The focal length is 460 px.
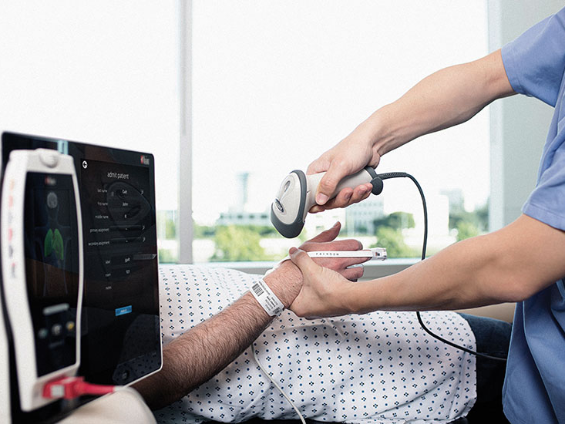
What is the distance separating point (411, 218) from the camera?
8.26 feet

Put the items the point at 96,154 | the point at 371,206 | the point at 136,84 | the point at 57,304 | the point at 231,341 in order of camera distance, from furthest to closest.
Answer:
1. the point at 371,206
2. the point at 136,84
3. the point at 231,341
4. the point at 96,154
5. the point at 57,304

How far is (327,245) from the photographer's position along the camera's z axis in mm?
1123

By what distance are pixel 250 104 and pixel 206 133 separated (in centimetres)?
27

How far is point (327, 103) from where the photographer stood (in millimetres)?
2341

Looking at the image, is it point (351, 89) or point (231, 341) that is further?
point (351, 89)

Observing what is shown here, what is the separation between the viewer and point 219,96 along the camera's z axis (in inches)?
88.5

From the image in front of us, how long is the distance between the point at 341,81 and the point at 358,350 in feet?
5.19

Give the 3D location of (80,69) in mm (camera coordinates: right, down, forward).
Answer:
(-888, -625, 2011)

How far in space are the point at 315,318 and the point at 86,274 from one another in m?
0.58

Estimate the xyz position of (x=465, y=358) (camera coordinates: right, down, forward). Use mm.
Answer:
(485, 388, 1203)

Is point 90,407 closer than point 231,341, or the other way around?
point 90,407

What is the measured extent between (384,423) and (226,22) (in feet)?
6.27

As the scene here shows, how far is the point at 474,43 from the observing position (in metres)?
2.49

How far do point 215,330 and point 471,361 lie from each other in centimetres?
71

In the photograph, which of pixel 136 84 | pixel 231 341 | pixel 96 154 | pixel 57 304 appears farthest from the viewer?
pixel 136 84

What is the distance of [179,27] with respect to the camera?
2.14m

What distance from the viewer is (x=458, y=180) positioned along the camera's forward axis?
99.9 inches

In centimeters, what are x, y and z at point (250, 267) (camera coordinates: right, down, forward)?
(-16, 27, 222)

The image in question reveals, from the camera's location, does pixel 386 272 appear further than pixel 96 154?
Yes

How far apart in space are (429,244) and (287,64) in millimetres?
1283

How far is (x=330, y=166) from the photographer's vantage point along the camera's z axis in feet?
3.20

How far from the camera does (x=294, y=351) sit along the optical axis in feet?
3.63
